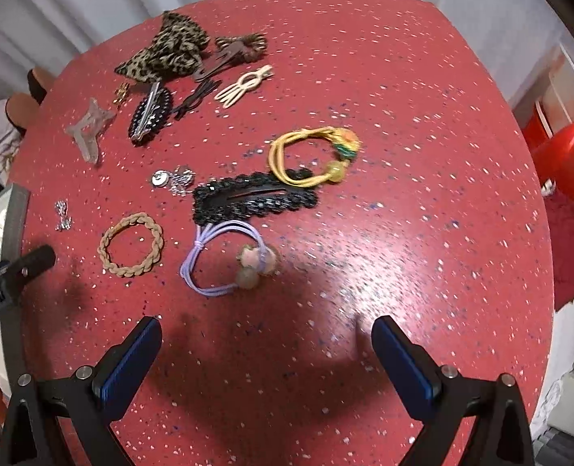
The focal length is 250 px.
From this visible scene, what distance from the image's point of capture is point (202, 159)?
16.9cm

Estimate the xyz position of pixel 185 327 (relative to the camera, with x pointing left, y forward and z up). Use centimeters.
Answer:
(6.4, 14.1, -6.0)

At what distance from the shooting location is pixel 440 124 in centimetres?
16.2

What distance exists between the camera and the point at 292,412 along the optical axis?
0.12 metres

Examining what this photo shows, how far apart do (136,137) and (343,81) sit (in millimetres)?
177

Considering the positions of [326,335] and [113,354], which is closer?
[113,354]

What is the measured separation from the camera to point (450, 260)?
13.6 cm

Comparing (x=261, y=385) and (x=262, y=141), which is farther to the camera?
(x=262, y=141)

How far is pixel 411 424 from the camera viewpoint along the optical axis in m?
0.11

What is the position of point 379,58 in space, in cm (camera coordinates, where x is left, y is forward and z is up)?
(-9.2, 18.5, 16.8)

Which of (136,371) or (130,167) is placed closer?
(136,371)

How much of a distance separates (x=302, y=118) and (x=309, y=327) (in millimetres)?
141

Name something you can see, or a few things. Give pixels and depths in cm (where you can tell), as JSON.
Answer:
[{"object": "yellow hair tie", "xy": [313, 156]}, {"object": "braided tan band", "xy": [131, 245]}, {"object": "cream clip", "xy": [244, 85], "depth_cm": 18.0}, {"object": "lilac hair tie", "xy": [224, 257]}, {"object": "black sequin snap clip", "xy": [254, 203], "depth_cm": 14.9}]

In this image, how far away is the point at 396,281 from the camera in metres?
0.14

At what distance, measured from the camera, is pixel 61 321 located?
0.489ft

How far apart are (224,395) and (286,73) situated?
0.814 feet

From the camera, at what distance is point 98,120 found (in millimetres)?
178

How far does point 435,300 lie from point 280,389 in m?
0.11
